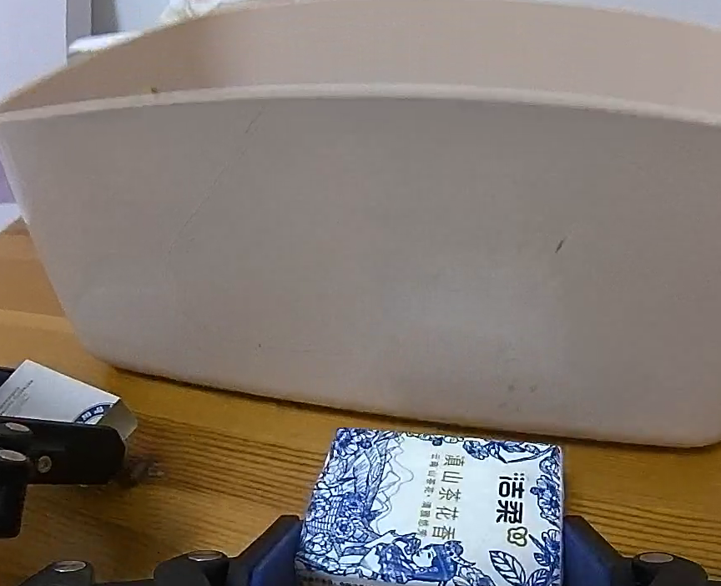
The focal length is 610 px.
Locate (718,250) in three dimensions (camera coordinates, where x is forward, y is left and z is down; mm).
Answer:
(133, -86, -13)

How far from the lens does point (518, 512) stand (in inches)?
5.01

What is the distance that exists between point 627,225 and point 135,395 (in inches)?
7.62

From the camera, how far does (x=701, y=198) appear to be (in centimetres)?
12.7

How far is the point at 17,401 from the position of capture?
204 mm

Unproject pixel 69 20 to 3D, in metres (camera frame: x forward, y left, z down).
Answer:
(0.585, 0.321, -0.306)

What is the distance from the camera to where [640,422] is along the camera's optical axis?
175mm

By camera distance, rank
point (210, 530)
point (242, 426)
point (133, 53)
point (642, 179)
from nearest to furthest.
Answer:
point (642, 179) → point (210, 530) → point (242, 426) → point (133, 53)

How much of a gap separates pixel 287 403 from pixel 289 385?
21 mm

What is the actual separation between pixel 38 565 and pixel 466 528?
0.480 ft

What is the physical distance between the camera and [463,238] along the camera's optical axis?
151 mm

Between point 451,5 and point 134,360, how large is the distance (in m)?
0.233

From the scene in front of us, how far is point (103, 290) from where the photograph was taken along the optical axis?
0.689 ft

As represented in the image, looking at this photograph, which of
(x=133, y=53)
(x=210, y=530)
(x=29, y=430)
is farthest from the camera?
(x=133, y=53)

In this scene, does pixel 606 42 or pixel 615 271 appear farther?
pixel 606 42

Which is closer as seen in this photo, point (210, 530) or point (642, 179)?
point (642, 179)

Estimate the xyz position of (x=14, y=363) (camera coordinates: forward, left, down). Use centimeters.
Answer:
(27.1, 17.0, 2.8)

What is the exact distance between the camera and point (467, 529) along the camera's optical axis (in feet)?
0.410

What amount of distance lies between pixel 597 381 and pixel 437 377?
0.155ft

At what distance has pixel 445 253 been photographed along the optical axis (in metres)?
0.155

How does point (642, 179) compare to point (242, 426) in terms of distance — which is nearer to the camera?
point (642, 179)

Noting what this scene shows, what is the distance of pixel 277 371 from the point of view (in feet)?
0.668

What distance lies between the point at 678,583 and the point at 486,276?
9.4 cm
